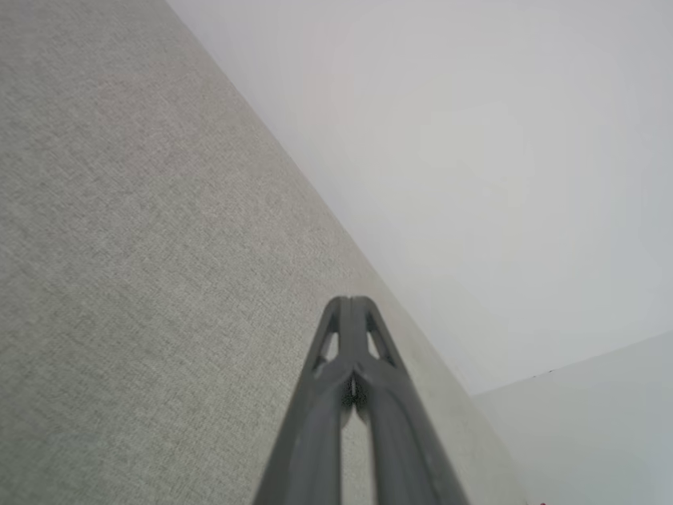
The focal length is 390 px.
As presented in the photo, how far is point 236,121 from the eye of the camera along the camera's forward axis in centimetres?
36.1

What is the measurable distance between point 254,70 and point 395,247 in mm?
350

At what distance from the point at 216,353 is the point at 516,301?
2.087ft

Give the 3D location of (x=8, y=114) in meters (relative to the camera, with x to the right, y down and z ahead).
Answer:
(-0.152, -0.064, 0.181)

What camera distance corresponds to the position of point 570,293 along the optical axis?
2.252 feet

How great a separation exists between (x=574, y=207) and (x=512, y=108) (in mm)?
194

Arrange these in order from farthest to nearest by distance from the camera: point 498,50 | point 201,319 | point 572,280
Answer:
point 572,280, point 498,50, point 201,319

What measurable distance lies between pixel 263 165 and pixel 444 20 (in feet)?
1.056

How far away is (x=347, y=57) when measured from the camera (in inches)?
20.71

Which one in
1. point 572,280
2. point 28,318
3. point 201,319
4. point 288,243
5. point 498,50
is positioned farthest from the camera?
point 572,280

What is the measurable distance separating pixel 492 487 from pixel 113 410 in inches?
17.98

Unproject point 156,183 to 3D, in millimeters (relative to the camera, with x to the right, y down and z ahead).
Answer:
(-106, -41, 235)

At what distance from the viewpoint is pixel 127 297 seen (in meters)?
0.187

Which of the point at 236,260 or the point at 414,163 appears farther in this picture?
the point at 414,163

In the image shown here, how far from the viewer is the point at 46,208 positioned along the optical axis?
174 millimetres

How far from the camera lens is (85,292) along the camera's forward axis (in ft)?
0.564

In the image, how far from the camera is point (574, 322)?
2.362 ft

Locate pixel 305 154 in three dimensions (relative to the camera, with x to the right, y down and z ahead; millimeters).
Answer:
(-48, -151, 604)

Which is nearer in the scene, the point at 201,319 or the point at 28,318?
the point at 28,318

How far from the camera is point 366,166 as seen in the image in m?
0.604

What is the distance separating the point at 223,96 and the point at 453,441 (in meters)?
0.419

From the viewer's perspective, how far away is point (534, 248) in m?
0.644
